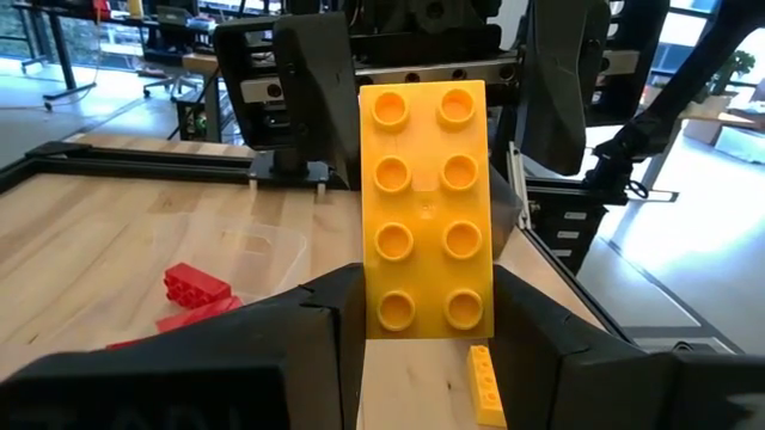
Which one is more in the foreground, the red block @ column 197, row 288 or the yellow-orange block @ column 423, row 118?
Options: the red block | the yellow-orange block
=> the yellow-orange block
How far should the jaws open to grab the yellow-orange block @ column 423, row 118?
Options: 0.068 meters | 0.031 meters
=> 0.031 meters
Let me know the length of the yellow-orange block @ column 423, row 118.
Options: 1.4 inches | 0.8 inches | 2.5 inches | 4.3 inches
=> 2.5 inches
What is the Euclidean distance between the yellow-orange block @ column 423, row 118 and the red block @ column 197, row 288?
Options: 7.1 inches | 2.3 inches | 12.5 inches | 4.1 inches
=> 12.5 inches
